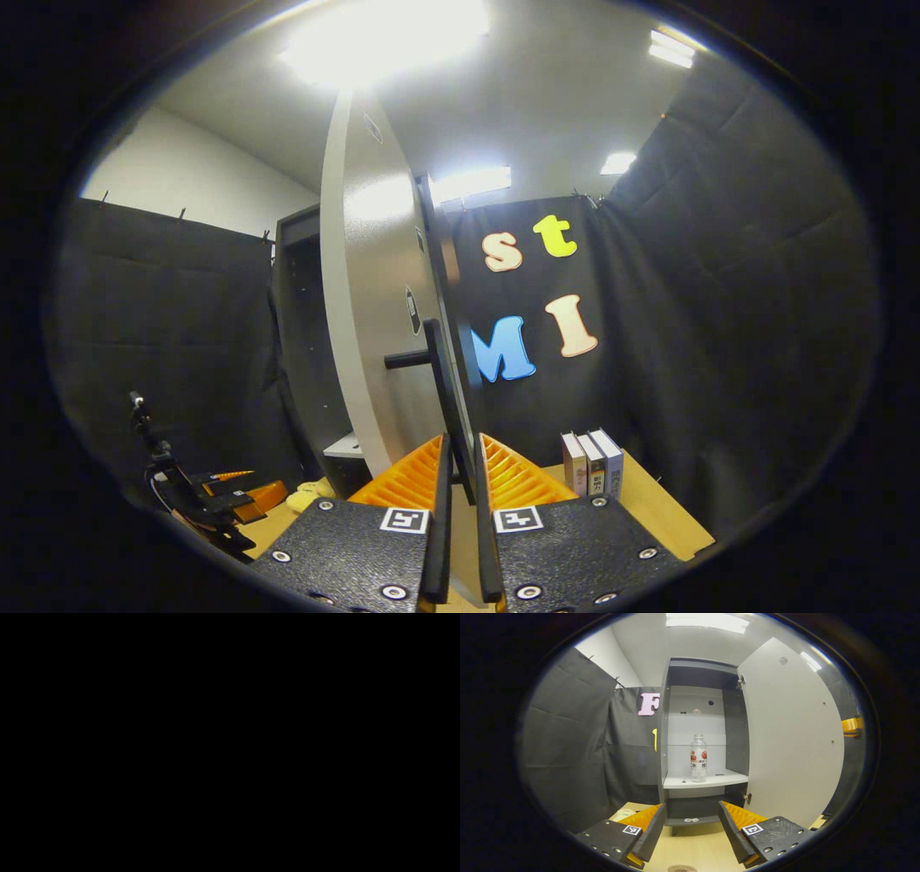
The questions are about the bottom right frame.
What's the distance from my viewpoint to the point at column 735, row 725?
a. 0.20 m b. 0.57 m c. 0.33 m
b. 0.57 m
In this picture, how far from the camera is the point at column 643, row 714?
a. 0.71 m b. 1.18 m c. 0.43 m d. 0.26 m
b. 1.18 m
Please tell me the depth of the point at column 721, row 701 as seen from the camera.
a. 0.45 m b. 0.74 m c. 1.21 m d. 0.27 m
b. 0.74 m
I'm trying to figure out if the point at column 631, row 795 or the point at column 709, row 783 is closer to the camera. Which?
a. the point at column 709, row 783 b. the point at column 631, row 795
a. the point at column 709, row 783
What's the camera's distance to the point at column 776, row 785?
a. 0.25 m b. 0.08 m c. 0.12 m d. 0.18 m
a. 0.25 m
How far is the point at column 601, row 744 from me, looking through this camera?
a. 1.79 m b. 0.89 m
b. 0.89 m
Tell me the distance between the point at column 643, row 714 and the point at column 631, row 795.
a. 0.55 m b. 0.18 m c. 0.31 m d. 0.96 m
d. 0.96 m
